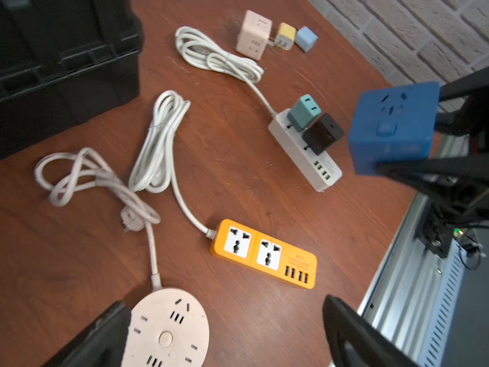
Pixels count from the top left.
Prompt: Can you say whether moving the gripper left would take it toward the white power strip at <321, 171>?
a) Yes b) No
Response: b)

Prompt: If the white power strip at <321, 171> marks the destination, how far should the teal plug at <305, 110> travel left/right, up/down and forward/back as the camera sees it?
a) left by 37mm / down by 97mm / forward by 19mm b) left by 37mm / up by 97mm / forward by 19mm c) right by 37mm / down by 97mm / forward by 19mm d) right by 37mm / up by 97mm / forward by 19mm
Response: c)

